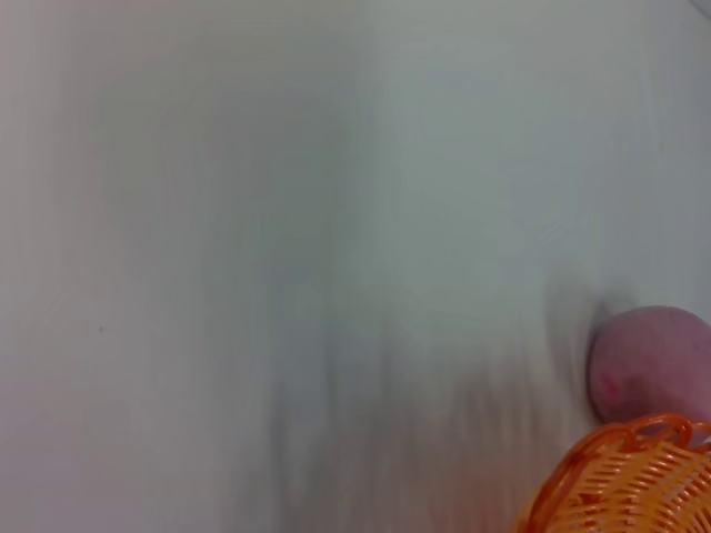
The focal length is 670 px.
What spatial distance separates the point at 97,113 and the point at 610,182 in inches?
10.84

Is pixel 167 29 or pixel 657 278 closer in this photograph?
pixel 167 29

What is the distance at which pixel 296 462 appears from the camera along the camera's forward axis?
0.193 m

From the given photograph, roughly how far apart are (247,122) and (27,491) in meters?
0.114

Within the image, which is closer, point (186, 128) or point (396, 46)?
point (186, 128)

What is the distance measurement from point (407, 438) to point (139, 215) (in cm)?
11.2

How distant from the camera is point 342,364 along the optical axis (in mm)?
211

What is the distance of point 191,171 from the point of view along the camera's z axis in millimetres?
187

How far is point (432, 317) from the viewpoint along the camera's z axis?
24.4 centimetres

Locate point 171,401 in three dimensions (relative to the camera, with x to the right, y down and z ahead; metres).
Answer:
(-0.045, 0.033, 0.172)

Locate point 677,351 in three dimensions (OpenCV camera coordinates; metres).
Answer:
(0.126, 0.031, 0.262)

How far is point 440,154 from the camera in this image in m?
0.264

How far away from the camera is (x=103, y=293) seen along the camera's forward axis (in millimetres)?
166

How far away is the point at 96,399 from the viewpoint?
0.160 metres

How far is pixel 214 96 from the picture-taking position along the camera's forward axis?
0.197 metres

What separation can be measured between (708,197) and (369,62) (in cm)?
32.1

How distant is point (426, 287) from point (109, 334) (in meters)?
0.117

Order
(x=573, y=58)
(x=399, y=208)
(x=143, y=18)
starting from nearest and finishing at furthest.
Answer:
(x=143, y=18)
(x=399, y=208)
(x=573, y=58)

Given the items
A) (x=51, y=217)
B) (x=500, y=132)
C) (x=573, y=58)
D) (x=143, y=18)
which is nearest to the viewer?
(x=51, y=217)

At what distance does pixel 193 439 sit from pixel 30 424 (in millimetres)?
40

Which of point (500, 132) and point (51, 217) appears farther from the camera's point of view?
point (500, 132)

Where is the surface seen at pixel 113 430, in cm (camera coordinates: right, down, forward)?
(-5.5, 3.8, 16.1)

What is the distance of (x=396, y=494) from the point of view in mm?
216
